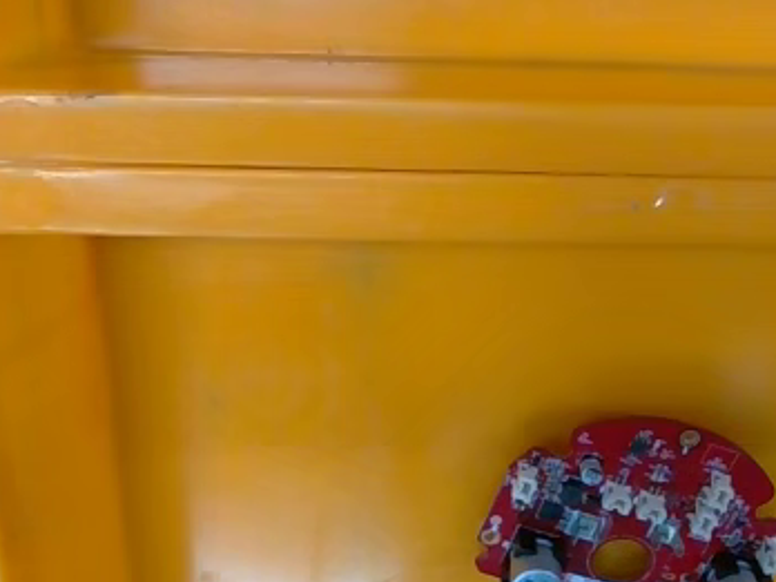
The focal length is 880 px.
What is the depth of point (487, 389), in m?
0.266
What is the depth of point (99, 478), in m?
0.258
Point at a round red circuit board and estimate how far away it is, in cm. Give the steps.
Position in the image: (676, 498)
Edges: (482, 549), (757, 515)
Span in the image = sqrt((757 - 482)**2 + (549 - 515)**2) = 277 px
Real span ~ 8.5 cm
Depth = focal length * real span / span in the image = 880 * 8.5 / 277 = 27.0 cm
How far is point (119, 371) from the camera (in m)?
0.262
